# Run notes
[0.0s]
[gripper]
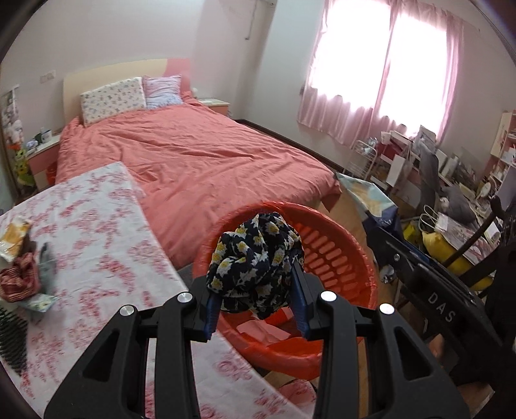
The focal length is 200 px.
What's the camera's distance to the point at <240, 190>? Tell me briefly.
About 77.9 cm from the camera.

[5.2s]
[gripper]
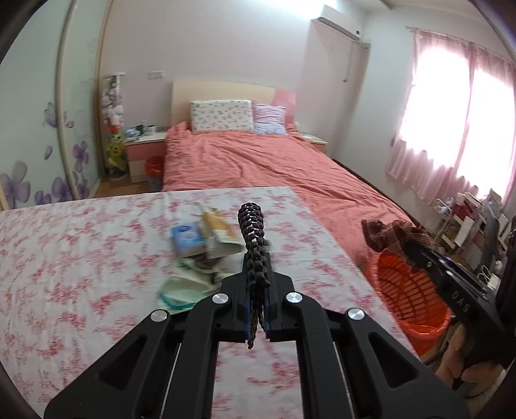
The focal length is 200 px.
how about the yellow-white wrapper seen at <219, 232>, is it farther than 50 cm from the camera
No

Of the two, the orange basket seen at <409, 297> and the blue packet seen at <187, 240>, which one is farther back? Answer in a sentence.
The orange basket is more distant.

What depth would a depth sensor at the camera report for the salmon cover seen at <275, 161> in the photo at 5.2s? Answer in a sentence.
The salmon cover seen at <275, 161> in the photo at 5.2s sits about 148.4 cm away.

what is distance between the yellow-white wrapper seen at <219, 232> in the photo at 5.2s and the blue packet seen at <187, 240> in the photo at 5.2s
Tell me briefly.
About 5.6 cm, straight-line.

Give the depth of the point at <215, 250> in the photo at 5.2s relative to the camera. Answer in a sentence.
It's 28.4 cm away.

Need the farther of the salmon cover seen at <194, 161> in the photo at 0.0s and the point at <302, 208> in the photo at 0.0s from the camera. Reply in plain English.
Farther: the salmon cover seen at <194, 161> in the photo at 0.0s

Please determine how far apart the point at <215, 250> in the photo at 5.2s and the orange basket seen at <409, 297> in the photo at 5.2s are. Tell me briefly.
Estimated: 56.8 cm.

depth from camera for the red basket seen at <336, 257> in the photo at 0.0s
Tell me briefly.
Around 36.0 cm.

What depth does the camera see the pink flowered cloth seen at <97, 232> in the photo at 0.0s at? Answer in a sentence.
It's roughly 22.1 cm from the lens.

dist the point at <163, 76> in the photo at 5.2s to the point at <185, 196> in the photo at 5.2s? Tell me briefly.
Looks like 198.2 cm.

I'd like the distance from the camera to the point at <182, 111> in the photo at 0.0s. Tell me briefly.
Depth: 158.6 cm.

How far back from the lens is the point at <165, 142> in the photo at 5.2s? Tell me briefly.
Maybe 162.1 cm.

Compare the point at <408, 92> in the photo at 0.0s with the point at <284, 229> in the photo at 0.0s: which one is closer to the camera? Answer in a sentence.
It looks like the point at <284, 229> in the photo at 0.0s is nearer.

